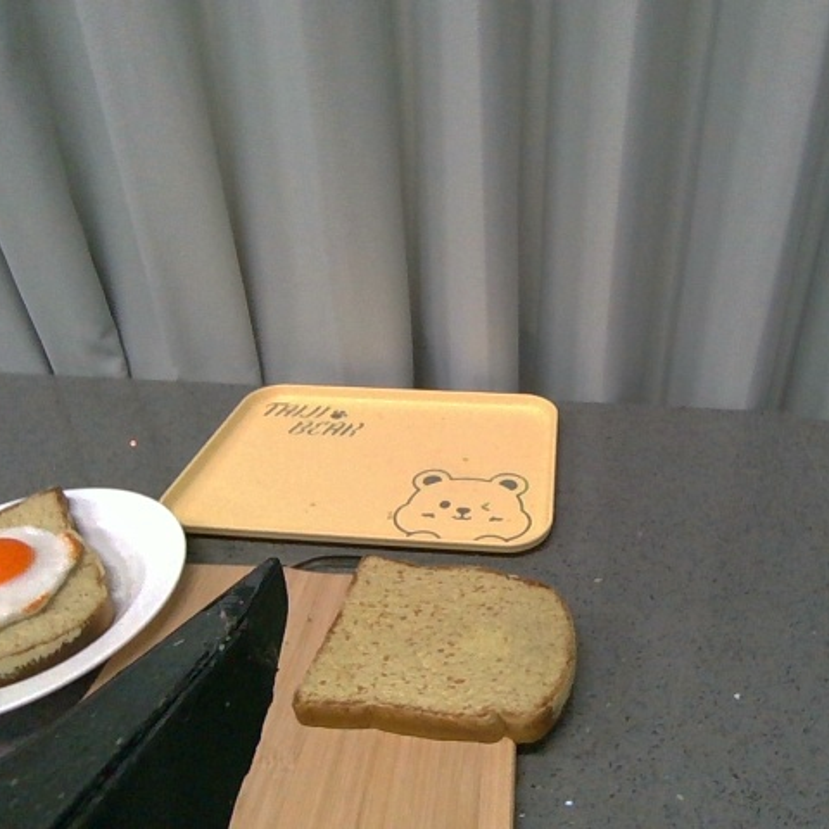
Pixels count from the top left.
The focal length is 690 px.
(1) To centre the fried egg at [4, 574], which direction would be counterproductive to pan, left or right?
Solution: right
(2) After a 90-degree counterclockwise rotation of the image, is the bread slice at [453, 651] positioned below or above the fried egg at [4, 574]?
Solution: above
